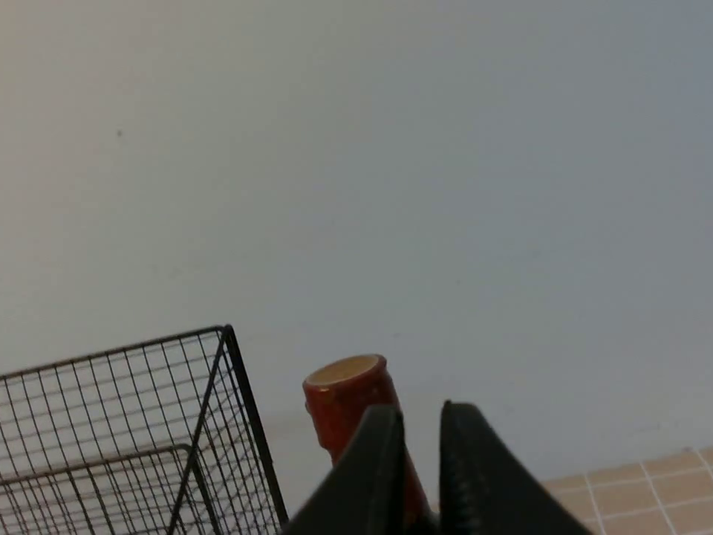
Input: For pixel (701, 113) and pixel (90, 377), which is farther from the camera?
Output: That's pixel (90, 377).
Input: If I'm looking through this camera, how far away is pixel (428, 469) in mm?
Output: 611 millimetres or so.
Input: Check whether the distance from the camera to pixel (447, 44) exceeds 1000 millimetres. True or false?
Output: false
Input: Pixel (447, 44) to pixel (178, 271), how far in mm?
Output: I'd say 297 millimetres.
